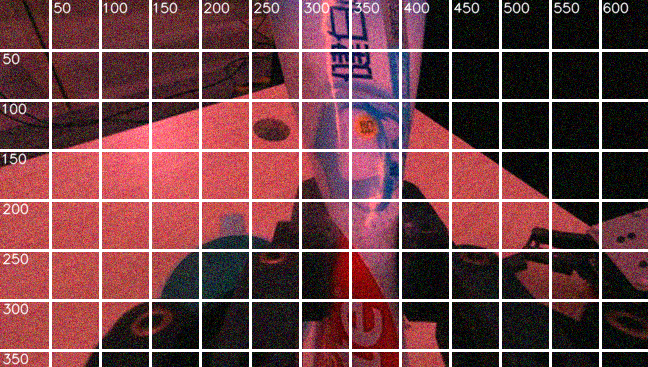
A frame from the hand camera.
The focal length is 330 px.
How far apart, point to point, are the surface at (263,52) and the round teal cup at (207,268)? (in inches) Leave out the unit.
79.9
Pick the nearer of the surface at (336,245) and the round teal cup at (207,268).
surface at (336,245)
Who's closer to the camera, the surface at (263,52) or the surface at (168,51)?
surface at (168,51)
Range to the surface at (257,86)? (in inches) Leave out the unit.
69.6
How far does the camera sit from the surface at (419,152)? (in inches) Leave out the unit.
19.1
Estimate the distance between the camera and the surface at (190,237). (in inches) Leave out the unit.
12.4
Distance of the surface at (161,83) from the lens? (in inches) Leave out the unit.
63.7
